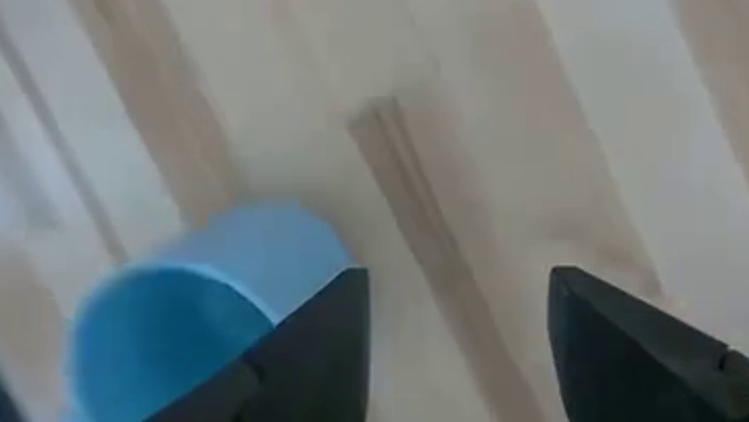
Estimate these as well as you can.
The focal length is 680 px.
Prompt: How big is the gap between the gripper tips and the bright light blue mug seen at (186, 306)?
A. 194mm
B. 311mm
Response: A

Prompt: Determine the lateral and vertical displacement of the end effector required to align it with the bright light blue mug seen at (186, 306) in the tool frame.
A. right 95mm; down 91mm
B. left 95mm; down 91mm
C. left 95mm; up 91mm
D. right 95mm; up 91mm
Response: B

